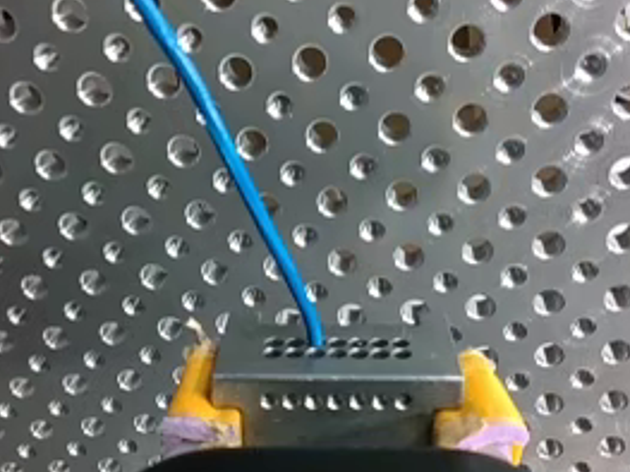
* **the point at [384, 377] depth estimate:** 0.110 m
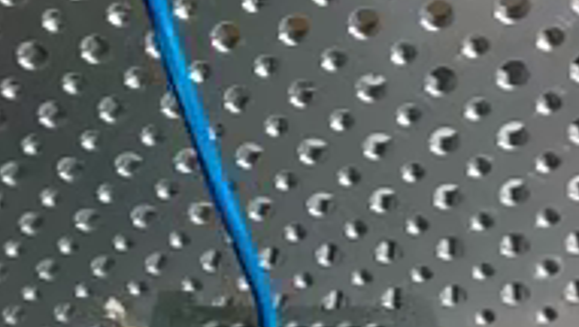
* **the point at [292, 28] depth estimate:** 0.266 m
